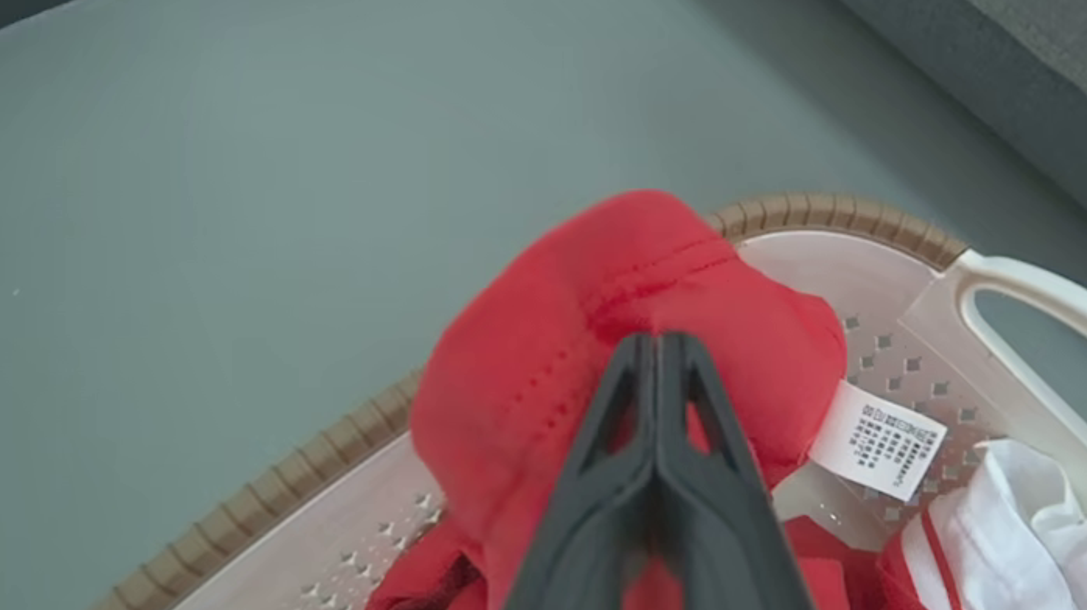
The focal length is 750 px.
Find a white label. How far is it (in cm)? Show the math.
Location: (882, 439)
Opposite edges: (859, 485), (895, 404)
Span in the image = √((895 - 859)² + (485 - 404)²) = 89 px
True span ≈ 2.4 cm
Distance = focal length · true span / span in the image = 750 · 2.4 / 89 = 20.2 cm
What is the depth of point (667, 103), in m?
0.416
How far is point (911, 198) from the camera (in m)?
0.411
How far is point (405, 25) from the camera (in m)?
0.413
